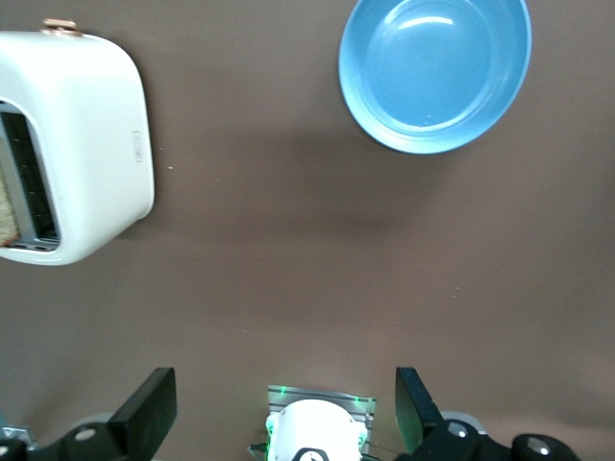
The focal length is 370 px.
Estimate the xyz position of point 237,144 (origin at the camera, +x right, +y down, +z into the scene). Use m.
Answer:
(-0.095, -0.117, 0.482)

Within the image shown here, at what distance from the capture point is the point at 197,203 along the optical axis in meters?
0.525

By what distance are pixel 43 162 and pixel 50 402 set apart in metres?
0.658

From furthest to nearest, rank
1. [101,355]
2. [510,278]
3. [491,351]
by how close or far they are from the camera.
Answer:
[101,355] > [491,351] > [510,278]

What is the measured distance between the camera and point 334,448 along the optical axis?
61.0cm

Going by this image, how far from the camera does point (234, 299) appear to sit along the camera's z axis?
23.38 inches

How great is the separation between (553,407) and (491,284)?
0.280 meters

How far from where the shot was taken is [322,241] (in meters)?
0.533

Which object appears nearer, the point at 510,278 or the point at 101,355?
the point at 510,278

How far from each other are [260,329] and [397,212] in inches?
11.68

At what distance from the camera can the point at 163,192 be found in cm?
52.3

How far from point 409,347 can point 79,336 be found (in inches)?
22.96

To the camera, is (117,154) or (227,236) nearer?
(117,154)

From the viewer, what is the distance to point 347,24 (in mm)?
389

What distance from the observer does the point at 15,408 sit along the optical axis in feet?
2.555

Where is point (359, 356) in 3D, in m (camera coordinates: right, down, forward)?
(0.081, 0.204, 0.620)

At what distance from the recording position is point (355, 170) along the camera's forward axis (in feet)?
1.581

